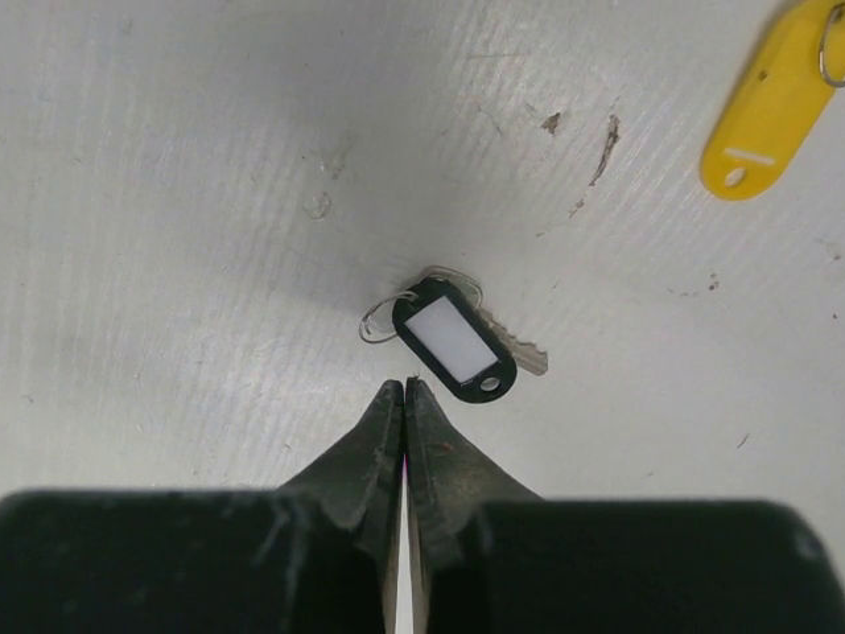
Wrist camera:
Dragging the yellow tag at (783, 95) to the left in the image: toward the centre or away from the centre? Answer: toward the centre
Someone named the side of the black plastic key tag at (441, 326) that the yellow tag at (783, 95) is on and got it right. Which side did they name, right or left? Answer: right
